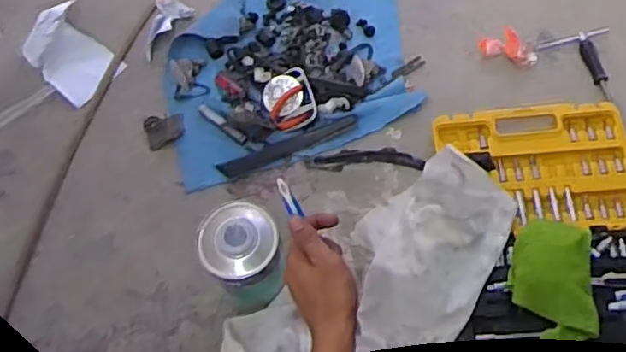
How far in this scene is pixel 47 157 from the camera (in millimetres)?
1080

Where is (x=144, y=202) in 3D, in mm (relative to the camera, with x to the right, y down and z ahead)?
(-254, 40, 999)

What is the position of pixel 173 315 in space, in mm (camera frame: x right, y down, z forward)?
(-199, 199, 947)

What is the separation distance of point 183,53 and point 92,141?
20.9 cm

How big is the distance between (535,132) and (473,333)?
326 millimetres

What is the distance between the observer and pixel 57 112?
3.569 feet

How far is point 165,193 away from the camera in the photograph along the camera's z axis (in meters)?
1.007

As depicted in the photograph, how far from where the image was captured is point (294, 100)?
1040mm

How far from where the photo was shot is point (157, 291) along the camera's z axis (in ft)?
3.050

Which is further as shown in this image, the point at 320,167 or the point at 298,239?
the point at 320,167

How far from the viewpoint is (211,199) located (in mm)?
1023

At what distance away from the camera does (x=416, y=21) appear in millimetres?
1122

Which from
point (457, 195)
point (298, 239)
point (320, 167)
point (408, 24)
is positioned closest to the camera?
point (298, 239)

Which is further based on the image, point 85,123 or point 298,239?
point 85,123

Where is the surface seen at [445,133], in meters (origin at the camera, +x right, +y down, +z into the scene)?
(0.199, -0.063, 0.998)

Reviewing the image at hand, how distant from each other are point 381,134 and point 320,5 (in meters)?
0.268

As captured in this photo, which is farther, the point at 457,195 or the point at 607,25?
the point at 607,25

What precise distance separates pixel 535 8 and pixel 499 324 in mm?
546

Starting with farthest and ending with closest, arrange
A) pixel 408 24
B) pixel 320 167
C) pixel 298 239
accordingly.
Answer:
1. pixel 408 24
2. pixel 320 167
3. pixel 298 239

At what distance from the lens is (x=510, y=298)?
87.6 cm

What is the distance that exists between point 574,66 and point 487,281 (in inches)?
15.85

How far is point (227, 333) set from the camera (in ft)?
2.851

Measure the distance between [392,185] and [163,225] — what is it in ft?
1.126
